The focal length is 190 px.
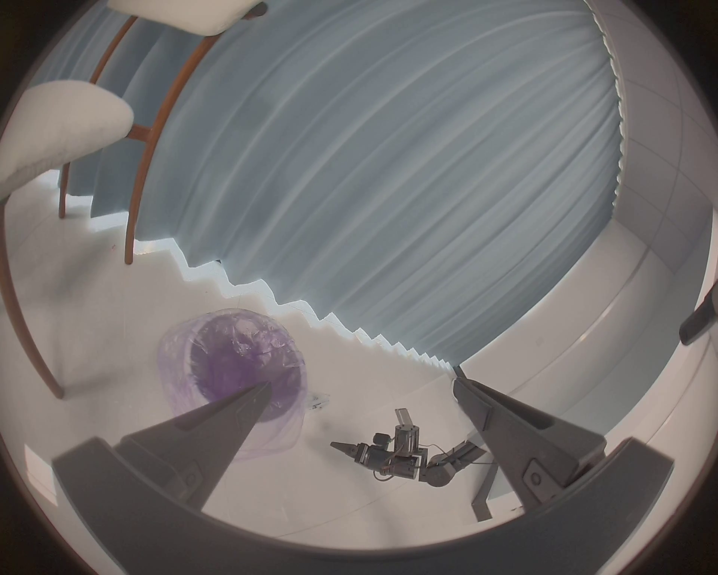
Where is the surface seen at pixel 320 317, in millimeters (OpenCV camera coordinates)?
(-183, 140, 895)

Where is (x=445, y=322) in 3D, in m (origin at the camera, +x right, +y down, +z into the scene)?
(0.591, 0.233, 1.242)

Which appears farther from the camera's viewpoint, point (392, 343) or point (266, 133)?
point (392, 343)

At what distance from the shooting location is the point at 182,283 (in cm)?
49.2

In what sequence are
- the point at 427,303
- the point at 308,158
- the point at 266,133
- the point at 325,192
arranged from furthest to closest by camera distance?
1. the point at 427,303
2. the point at 325,192
3. the point at 308,158
4. the point at 266,133

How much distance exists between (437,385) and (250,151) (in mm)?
1805

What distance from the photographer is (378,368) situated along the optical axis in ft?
3.326

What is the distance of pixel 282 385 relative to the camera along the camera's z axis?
345mm

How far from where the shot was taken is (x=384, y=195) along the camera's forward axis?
0.560 metres

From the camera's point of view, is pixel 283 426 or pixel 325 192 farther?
pixel 325 192

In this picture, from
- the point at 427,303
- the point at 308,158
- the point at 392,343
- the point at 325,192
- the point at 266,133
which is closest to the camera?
the point at 266,133

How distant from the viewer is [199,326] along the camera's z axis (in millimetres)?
260

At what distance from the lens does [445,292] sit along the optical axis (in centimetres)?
102.0

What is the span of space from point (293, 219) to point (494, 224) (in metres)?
0.881

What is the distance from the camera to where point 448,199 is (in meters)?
0.640

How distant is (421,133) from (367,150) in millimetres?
184

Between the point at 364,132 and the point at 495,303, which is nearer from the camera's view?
the point at 364,132

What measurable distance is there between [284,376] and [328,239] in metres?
0.449

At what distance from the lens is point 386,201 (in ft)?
1.898

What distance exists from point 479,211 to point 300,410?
3.006 feet

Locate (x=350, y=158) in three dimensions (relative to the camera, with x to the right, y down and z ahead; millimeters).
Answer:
(-29, -401, 528)

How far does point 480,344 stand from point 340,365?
163.7 centimetres

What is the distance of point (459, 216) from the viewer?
2.333 ft
